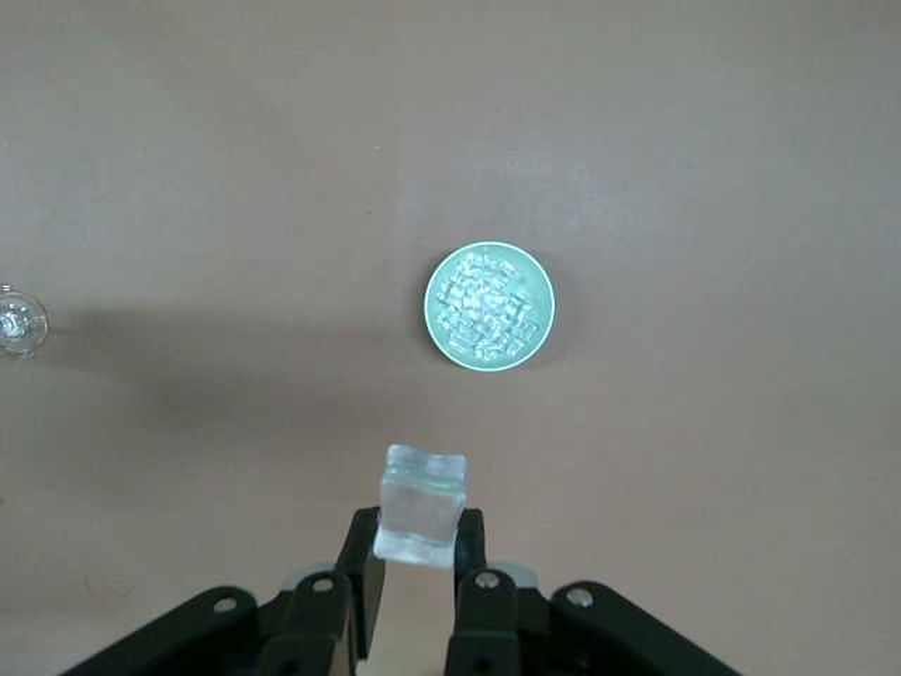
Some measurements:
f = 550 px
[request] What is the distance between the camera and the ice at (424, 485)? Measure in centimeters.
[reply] 15.7 centimeters.
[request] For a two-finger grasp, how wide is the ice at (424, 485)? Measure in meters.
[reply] 0.023 meters.
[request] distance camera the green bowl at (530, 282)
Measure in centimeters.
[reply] 58.9 centimeters.
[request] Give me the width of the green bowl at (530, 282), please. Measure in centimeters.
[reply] 13.6 centimeters.
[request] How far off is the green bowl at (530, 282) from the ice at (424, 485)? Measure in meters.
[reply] 0.453 meters.
